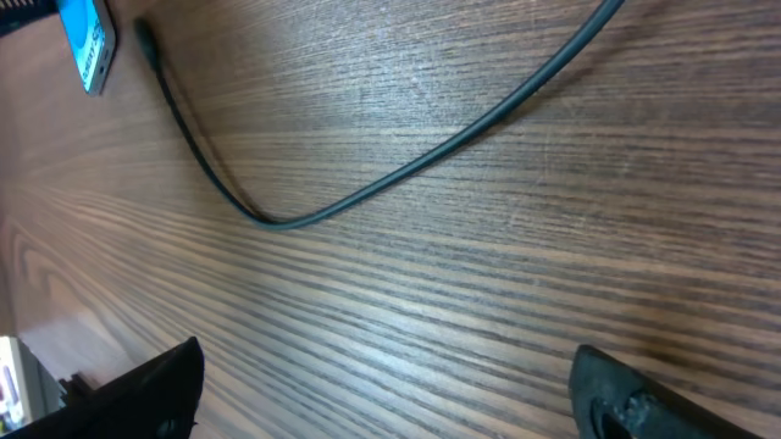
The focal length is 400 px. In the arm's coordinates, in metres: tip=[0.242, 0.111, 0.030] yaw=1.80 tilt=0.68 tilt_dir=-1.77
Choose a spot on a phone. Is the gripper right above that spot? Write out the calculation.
Phone: at (88, 32)
Where the gripper would land: (465, 308)
Offset right in the picture ≈ -0.287 m
Offset up in the picture ≈ 0.132 m
Picture right, in the arm's axes = (cos(yaw), sin(yaw)) = (cos(1.80), sin(1.80)) = (-0.227, 0.974)
Picture up, in the arm's axes = (-sin(yaw), cos(yaw)) = (-0.974, -0.227)
Move = offset right × picture right + offset up × picture up = -0.287 × (-0.227, 0.974) + 0.132 × (-0.974, -0.227) = (-0.063, -0.310) m
Goal = tip + move = (0.242, 0.111) + (-0.063, -0.310) = (0.179, -0.199) m
Length of the move = √((-0.063)² + (-0.310)²) = 0.316 m
Lined up (within 0.02 m)? 0.316 ≥ 0.02, so no
